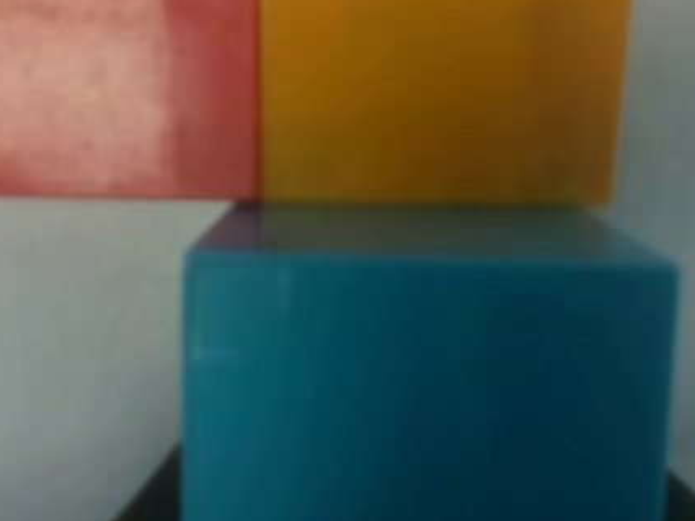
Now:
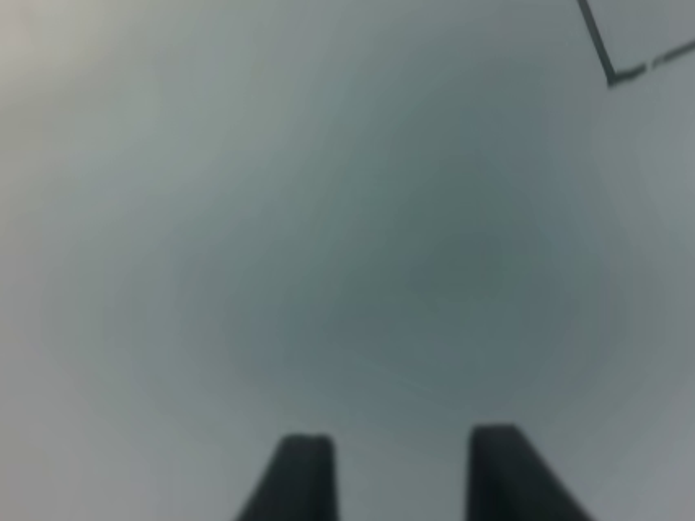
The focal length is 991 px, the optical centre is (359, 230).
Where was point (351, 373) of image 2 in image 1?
out of view
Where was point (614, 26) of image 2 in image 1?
out of view
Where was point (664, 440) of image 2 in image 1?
out of view
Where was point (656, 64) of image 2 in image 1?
out of view
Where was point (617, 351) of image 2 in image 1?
out of view
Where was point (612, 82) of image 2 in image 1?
out of view
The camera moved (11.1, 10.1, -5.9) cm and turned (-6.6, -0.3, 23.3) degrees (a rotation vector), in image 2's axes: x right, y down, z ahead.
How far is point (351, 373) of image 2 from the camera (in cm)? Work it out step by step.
In image 1: out of view, so can't triangulate
Estimated depth ≈ 27.6 cm
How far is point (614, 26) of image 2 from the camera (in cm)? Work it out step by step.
In image 1: out of view, so can't triangulate
Estimated depth ≈ 26.4 cm
